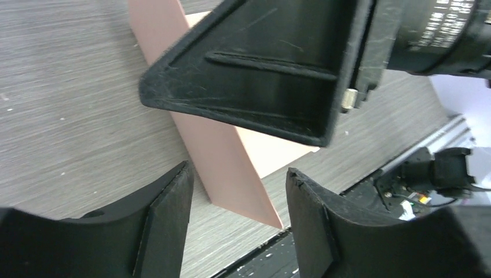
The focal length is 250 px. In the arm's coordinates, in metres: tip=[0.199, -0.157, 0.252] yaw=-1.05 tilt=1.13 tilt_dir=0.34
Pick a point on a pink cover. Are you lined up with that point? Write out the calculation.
Pink cover: at (226, 157)
Going straight down, the gripper lands at: (240, 170)
Error right in the image: about 0.027 m (as if seen from straight overhead; perspective puts the point's pixel left of the landing spot)
Error up in the image: about 0.026 m
Image right, in the arm's axes = (cos(yaw), sin(yaw)) = (cos(-1.05), sin(-1.05)) = (0.498, -0.867)
Image up, in the arm's axes = (-sin(yaw), cos(yaw)) = (0.867, 0.498)
Move = error right * image right + error up * image up = 0.027 * (0.498, -0.867) + 0.026 * (0.867, 0.498) = (0.036, -0.010) m
Target = tip + move = (0.199, -0.157) + (0.036, -0.010) = (0.235, -0.167) m
Length of the move = sqrt(0.036^2 + (-0.010)^2) = 0.037 m
Lined up (within 0.02 m)? 0.037 >= 0.02, so no
